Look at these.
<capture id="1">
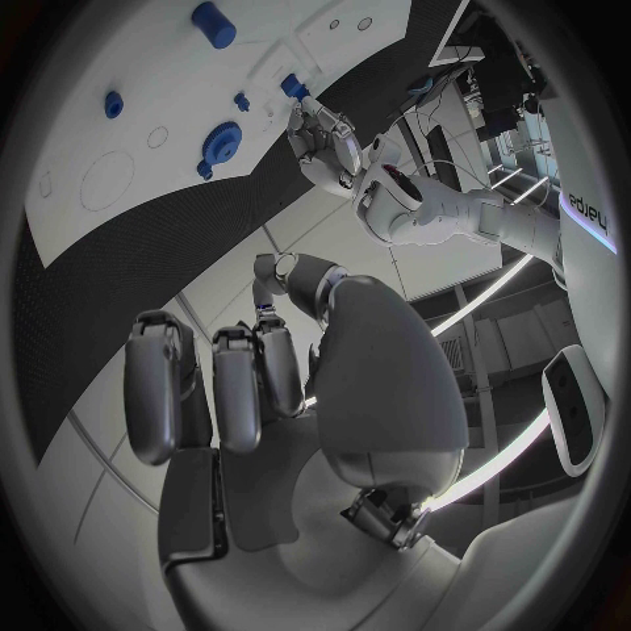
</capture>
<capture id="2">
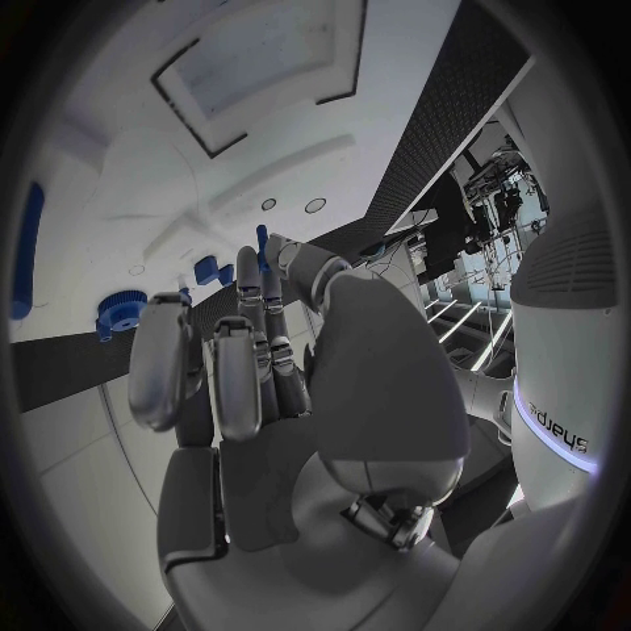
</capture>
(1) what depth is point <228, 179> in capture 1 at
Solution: 1.0 feet
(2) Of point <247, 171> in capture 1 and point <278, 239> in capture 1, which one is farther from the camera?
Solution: point <278, 239> in capture 1
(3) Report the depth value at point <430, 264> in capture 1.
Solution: 4.0 feet
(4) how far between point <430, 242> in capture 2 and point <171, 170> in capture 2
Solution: 4.4 feet
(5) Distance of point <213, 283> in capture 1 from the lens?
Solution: 4.4 feet
